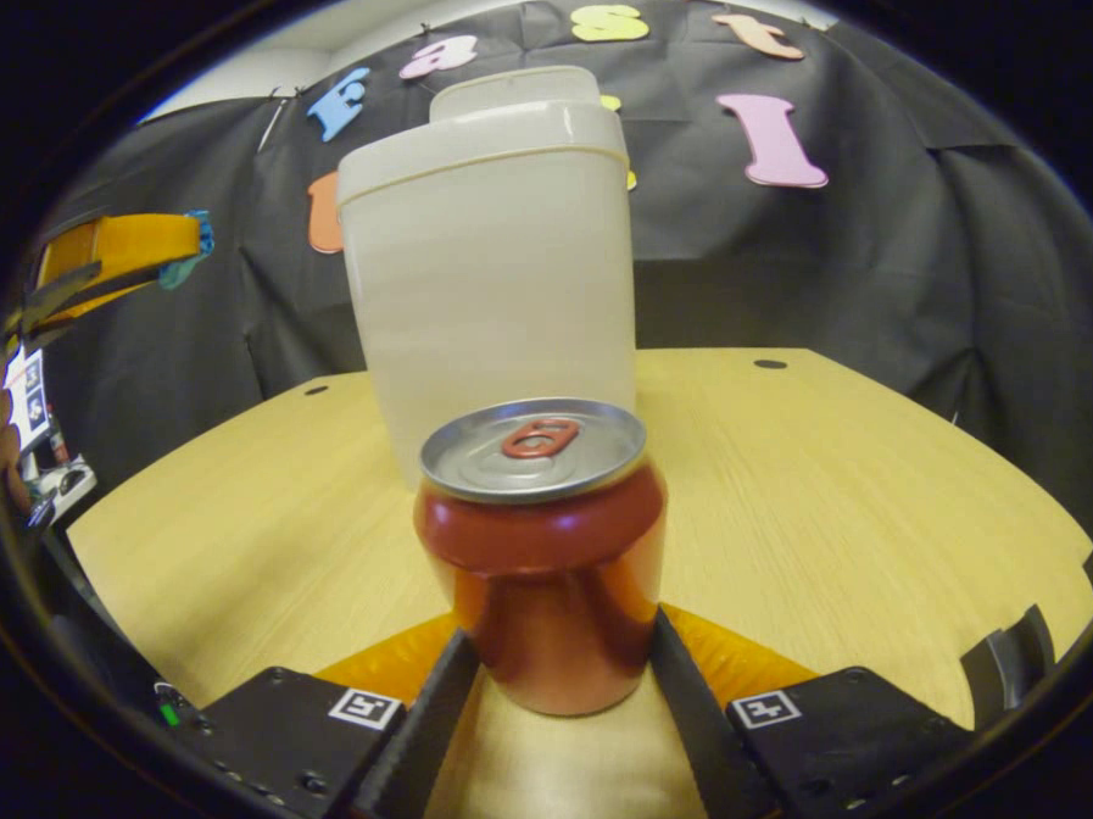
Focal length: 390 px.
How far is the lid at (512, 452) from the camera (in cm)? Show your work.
Real size ~ 5.3 cm
Edge pixels: (422, 464), (644, 436)
Size in pixels = sqrt((644 - 422)**2 + (464 - 436)**2) = 224 px
Distance from the camera = focal length * real size / size in pixels = 390 * 5.3 / 224 = 9.2 cm
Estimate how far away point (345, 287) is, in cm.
74.3
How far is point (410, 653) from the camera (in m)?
0.099
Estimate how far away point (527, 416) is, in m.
0.110
